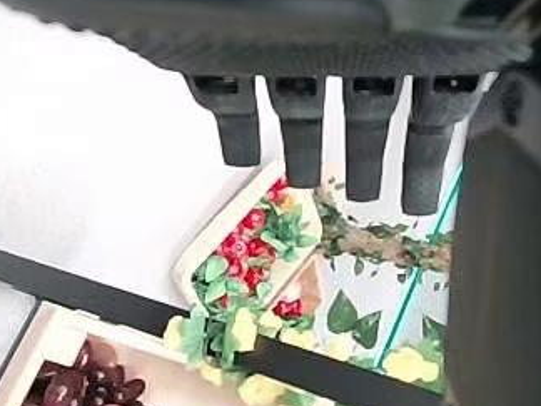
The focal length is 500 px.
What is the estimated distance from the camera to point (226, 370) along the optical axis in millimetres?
395

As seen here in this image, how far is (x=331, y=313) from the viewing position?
0.49m

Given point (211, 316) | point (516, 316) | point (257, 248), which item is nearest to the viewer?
point (516, 316)

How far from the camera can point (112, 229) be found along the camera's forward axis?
90.9 centimetres

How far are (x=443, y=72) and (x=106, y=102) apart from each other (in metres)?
0.84

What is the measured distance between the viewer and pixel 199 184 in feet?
3.51

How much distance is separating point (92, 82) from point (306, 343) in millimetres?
606

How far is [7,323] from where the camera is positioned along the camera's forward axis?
783mm

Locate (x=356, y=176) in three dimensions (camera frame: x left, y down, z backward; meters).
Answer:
(-0.025, -0.008, -0.145)

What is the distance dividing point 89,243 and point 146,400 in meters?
0.45

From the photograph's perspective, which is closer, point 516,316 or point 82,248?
point 516,316

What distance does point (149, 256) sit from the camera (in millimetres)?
992

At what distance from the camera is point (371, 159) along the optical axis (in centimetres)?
13.8

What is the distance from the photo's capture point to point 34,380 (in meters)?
0.38

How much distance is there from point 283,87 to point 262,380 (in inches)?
12.90

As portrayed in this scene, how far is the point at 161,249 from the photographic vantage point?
1.01 metres

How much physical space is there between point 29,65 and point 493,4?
787 millimetres

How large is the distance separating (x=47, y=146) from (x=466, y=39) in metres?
0.80

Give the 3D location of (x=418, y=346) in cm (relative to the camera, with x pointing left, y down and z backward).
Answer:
(-10.5, 10.2, -34.5)

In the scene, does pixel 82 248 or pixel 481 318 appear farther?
pixel 82 248

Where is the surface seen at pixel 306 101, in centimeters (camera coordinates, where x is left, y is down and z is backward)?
(-0.9, -2.3, -11.5)

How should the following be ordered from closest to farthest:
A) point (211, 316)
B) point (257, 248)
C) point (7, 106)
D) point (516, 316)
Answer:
point (516, 316) → point (211, 316) → point (7, 106) → point (257, 248)

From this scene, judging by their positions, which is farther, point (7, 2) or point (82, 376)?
point (82, 376)
